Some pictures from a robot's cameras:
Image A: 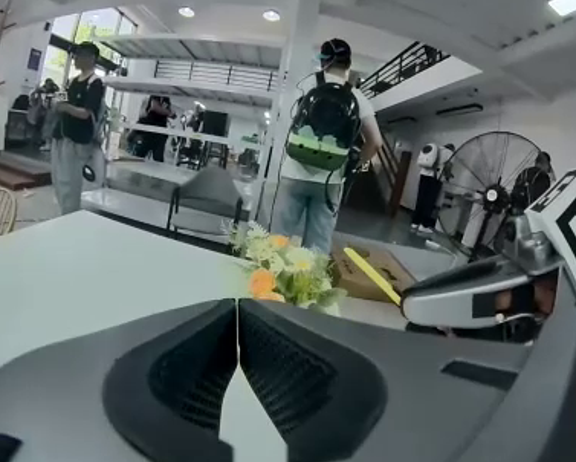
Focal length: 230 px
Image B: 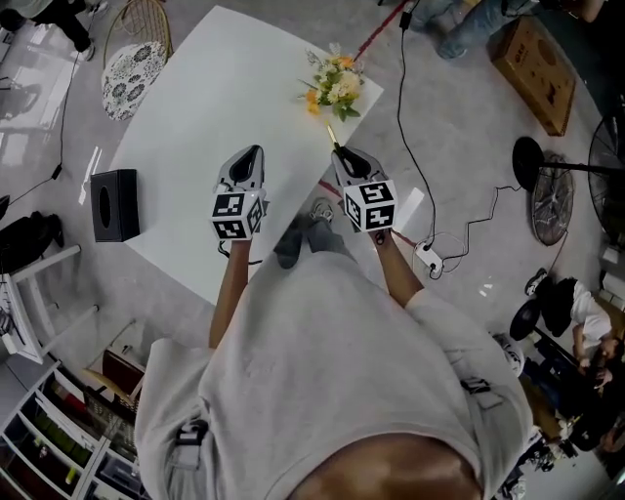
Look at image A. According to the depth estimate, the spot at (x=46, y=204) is 5.8 ft from the camera.
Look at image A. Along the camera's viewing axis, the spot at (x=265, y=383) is 0.3 ft out.
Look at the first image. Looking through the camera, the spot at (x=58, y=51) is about 8.4 ft away.
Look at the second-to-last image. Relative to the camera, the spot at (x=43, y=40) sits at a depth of 6.5 ft.
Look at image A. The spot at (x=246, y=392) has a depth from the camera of 0.7 ft.
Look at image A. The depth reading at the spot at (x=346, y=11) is 5.8 ft.
